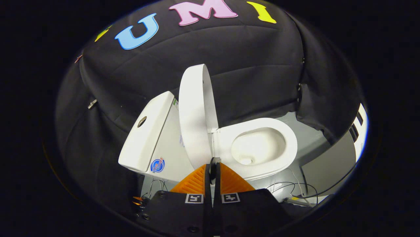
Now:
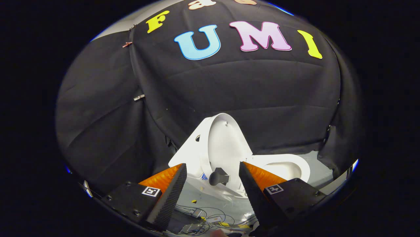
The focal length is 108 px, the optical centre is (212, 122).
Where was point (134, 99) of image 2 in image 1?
[88, 107]
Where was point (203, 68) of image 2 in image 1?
[142, 52]
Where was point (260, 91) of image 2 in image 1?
[207, 58]
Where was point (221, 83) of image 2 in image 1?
[162, 61]
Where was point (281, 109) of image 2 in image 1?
[237, 73]
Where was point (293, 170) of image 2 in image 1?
[273, 137]
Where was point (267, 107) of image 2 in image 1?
[221, 74]
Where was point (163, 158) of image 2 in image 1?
hidden
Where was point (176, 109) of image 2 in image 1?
[128, 103]
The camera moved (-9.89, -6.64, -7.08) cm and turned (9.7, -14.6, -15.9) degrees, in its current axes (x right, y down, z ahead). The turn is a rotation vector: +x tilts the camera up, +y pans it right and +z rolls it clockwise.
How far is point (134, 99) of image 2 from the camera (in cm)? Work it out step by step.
Match in image 1: (88, 107)
Lens distortion: too large to triangulate
Depth by eye ≈ 69.9 cm
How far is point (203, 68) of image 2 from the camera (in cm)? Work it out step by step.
Match in image 1: (142, 52)
Lens distortion: too large to triangulate
Depth by eye ≈ 60.6 cm
